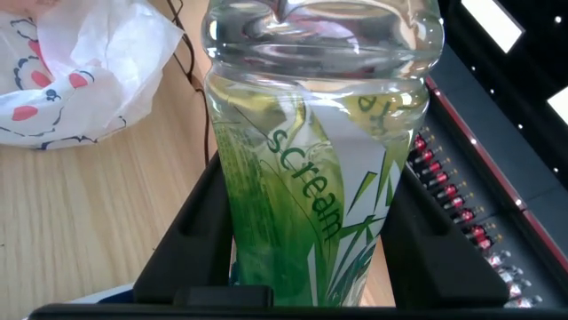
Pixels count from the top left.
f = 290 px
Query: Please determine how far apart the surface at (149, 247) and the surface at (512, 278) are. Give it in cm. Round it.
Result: 221 cm
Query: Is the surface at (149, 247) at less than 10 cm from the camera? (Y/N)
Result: N
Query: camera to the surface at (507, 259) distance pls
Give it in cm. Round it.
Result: 176 cm
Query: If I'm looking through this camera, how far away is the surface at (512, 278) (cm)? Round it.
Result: 172 cm
